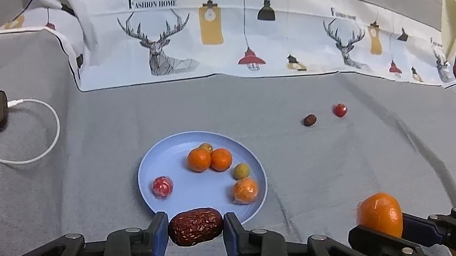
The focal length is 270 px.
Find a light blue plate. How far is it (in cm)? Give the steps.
Location: (208, 188)
Opposite edges: (138, 172), (266, 180)
Span in the image = sqrt((266 - 138)^2 + (180 - 172)^2) = 128 px
Actual span ≈ 20.1 cm
Depth = focal length * actual span / span in the image = 270 * 20.1 / 128 = 42.4 cm
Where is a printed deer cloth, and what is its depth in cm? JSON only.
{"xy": [145, 31], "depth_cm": 65.8}
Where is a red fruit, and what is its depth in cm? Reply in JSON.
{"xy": [341, 108], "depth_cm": 58.6}
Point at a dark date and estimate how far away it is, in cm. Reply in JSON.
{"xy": [189, 228], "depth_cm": 13.8}
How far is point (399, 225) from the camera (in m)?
0.140
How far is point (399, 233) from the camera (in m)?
0.139
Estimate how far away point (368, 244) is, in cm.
14.5
